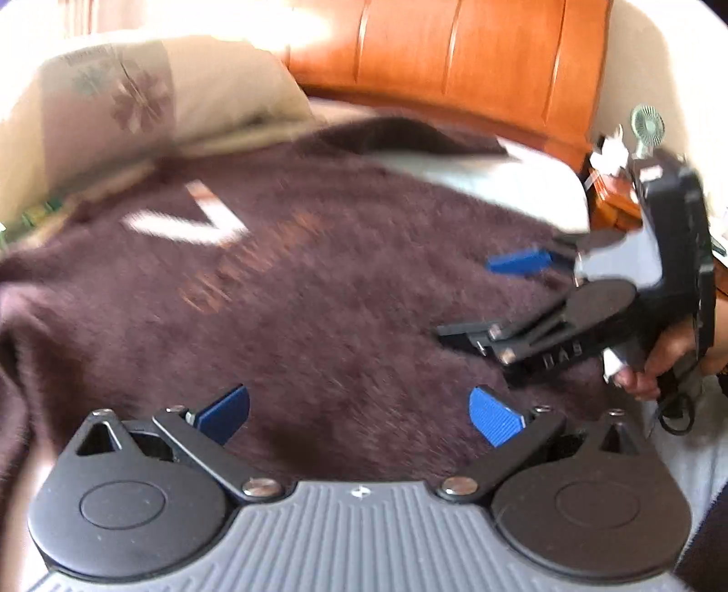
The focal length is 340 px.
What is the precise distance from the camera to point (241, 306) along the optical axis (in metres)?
0.205

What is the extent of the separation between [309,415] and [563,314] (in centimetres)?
13.4

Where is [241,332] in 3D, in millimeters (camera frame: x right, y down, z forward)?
(-70, 16, 189)

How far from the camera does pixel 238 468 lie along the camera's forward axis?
0.219ft

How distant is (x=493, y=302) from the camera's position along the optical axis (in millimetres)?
231

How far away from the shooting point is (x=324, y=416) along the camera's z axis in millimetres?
155

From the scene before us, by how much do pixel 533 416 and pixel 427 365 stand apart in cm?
9.5

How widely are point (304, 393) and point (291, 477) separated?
4.4 cm

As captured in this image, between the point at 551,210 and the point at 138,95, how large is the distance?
0.653 meters

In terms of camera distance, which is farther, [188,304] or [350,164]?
[350,164]

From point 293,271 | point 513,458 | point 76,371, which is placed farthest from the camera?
point 293,271

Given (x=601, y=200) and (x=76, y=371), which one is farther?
(x=601, y=200)

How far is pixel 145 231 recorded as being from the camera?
0.862ft

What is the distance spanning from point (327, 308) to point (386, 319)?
0.122ft

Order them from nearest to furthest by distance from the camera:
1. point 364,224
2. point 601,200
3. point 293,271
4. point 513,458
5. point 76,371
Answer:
point 513,458 → point 76,371 → point 293,271 → point 364,224 → point 601,200

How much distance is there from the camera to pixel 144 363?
0.164 m

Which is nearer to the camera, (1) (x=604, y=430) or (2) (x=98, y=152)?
(1) (x=604, y=430)

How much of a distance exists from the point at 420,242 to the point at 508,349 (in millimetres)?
149

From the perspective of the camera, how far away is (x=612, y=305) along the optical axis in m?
0.130

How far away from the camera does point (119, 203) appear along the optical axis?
0.301 meters

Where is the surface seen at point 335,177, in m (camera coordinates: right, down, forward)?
(-0.029, -0.138, 0.353)

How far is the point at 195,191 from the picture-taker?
0.320 meters

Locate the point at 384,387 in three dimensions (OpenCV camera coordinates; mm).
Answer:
(11, 43, 171)
